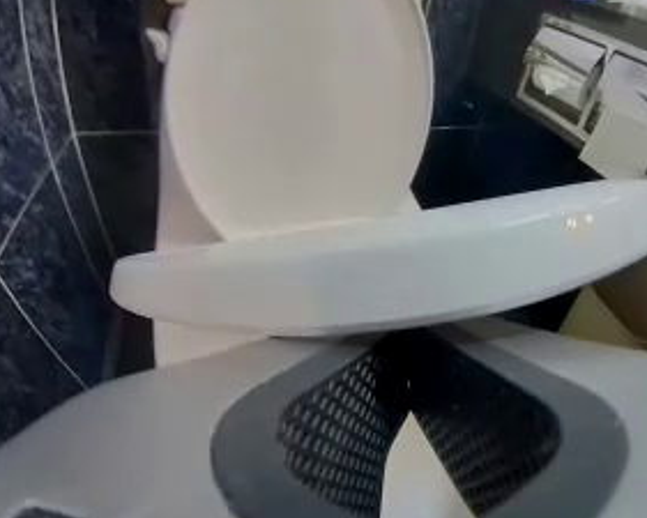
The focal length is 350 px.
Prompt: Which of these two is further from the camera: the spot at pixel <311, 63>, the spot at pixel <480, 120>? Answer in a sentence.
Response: Seen from the camera, of the spot at pixel <311, 63> and the spot at pixel <480, 120> the further one is the spot at pixel <480, 120>.

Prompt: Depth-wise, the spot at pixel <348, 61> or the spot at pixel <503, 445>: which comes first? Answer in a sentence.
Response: Of the spot at pixel <348, 61> and the spot at pixel <503, 445>, the one in front from the camera's view is the spot at pixel <503, 445>.

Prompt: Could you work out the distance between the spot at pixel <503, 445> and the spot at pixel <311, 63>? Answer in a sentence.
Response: In the real scene, the spot at pixel <503, 445> and the spot at pixel <311, 63> are separated by 43.2 cm, point to point.

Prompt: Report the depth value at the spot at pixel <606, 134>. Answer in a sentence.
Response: The camera is separated from the spot at pixel <606, 134> by 37.2 cm.

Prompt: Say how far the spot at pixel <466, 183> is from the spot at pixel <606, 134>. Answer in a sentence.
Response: A straight line from the spot at pixel <466, 183> to the spot at pixel <606, 134> would be 56.6 cm long.

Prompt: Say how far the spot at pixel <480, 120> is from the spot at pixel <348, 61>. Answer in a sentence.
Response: In the real scene, the spot at pixel <480, 120> and the spot at pixel <348, 61> are separated by 53.8 cm, point to point.

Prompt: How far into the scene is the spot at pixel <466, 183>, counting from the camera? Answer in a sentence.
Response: The spot at pixel <466, 183> has a depth from the camera of 93.5 cm.

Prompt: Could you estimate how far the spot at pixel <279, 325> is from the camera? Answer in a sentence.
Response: In this image, the depth of the spot at pixel <279, 325> is roughly 10.4 cm.

